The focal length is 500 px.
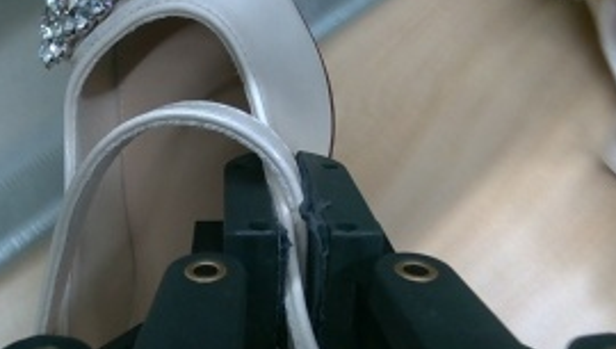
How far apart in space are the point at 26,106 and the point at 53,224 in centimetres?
5.4

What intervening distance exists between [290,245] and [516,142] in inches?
5.84

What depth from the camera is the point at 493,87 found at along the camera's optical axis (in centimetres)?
21.9

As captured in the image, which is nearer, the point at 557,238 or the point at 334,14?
the point at 557,238

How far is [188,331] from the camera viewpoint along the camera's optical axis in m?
0.06

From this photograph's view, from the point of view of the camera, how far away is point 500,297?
0.19 metres

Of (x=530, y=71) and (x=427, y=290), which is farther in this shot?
(x=530, y=71)

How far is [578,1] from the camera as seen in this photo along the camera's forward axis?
24.0 centimetres

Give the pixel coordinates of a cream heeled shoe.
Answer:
(217, 14)

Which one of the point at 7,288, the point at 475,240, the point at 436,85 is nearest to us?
the point at 7,288

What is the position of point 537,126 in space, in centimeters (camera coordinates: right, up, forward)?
(9.2, 1.9, 21.5)

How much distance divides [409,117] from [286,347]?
0.463 ft

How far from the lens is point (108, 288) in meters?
0.16

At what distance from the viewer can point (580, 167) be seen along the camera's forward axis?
21.0 cm

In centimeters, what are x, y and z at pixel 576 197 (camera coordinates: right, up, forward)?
(10.3, -0.9, 20.5)

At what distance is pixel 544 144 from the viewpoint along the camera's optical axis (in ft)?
0.69

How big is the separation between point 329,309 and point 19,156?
0.504 ft

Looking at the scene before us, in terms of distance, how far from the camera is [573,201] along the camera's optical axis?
204mm
